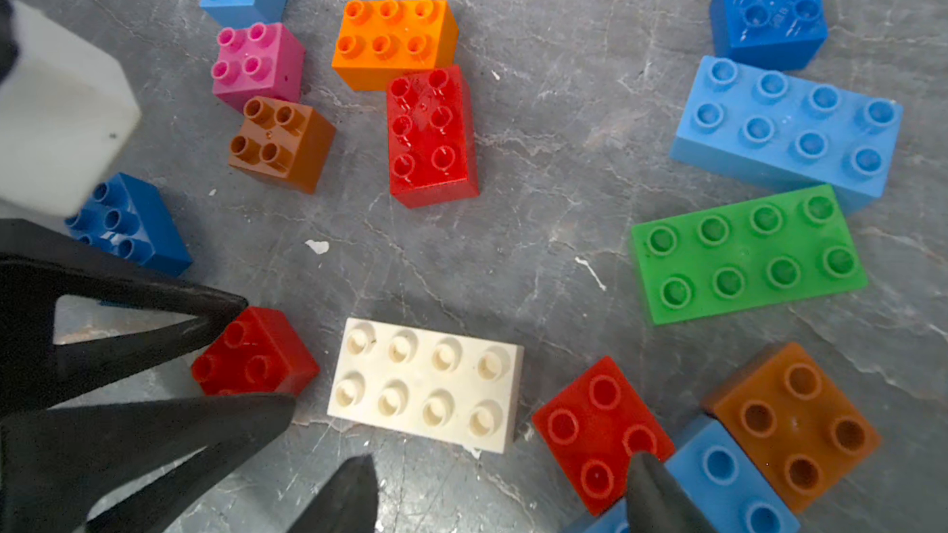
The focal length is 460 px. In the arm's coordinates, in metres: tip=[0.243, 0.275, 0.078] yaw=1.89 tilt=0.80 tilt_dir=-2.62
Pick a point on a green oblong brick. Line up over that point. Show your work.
Green oblong brick: at (746, 251)
Spot straight below the gripper: (542, 438)
Offset right in the image ~ 0.069 m
Offset up in the image ~ 0.055 m
Image right, in the arm's axes = (cos(yaw), sin(yaw)) = (cos(1.89), sin(1.89)) = (-0.314, 0.949)
Image up, in the arm's axes = (-sin(yaw), cos(yaw)) = (-0.949, -0.314)
Move = offset right * image right + offset up * image up = 0.069 * (-0.314, 0.949) + 0.055 * (-0.949, -0.314) = (-0.074, 0.048) m
Target = tip + move = (0.243, 0.275) + (-0.074, 0.048) = (0.169, 0.323) m
Length of the move = sqrt((-0.074)**2 + 0.048**2) = 0.088 m
Lined up already (within 0.02 m)? 0.088 >= 0.02, so no
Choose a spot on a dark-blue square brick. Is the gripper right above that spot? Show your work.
Dark-blue square brick: at (770, 11)
Spot straight below the gripper: (542, 438)
Offset right in the image ~ 0.086 m
Offset up in the image ~ 0.134 m
Image right, in the arm's axes = (cos(yaw), sin(yaw)) = (cos(1.89), sin(1.89)) = (-0.314, 0.949)
Image up, in the arm's axes = (-sin(yaw), cos(yaw)) = (-0.949, -0.314)
Move = offset right * image right + offset up * image up = 0.086 * (-0.314, 0.949) + 0.134 * (-0.949, -0.314) = (-0.154, 0.040) m
Target = tip + move = (0.243, 0.275) + (-0.154, 0.040) = (0.089, 0.315) m
Length of the move = sqrt((-0.154)**2 + 0.040**2) = 0.159 m
Lined up (within 0.02 m)? 0.159 >= 0.02, so no
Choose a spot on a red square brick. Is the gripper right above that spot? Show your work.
Red square brick: at (594, 417)
Spot straight below the gripper: (542, 438)
Offset right in the image ~ 0.019 m
Offset up in the image ~ 0.009 m
Image right, in the arm's axes = (cos(yaw), sin(yaw)) = (cos(1.89), sin(1.89)) = (-0.314, 0.949)
Image up, in the arm's axes = (-sin(yaw), cos(yaw)) = (-0.949, -0.314)
Move = offset right * image right + offset up * image up = 0.019 * (-0.314, 0.949) + 0.009 * (-0.949, -0.314) = (-0.015, 0.015) m
Target = tip + move = (0.243, 0.275) + (-0.015, 0.015) = (0.228, 0.290) m
Length of the move = sqrt((-0.015)**2 + 0.015**2) = 0.021 m
Lined up (within 0.02 m)? 0.021 >= 0.02, so no
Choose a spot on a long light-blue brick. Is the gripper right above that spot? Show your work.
Long light-blue brick: at (790, 130)
Spot straight below the gripper: (542, 438)
Offset right in the image ~ 0.088 m
Offset up in the image ~ 0.093 m
Image right, in the arm's axes = (cos(yaw), sin(yaw)) = (cos(1.89), sin(1.89)) = (-0.314, 0.949)
Image up, in the arm's axes = (-sin(yaw), cos(yaw)) = (-0.949, -0.314)
Move = offset right * image right + offset up * image up = 0.088 * (-0.314, 0.949) + 0.093 * (-0.949, -0.314) = (-0.116, 0.054) m
Target = tip + move = (0.243, 0.275) + (-0.116, 0.054) = (0.127, 0.329) m
Length of the move = sqrt((-0.116)**2 + 0.054**2) = 0.128 m
Lined up (within 0.02 m)? 0.128 >= 0.02, so no
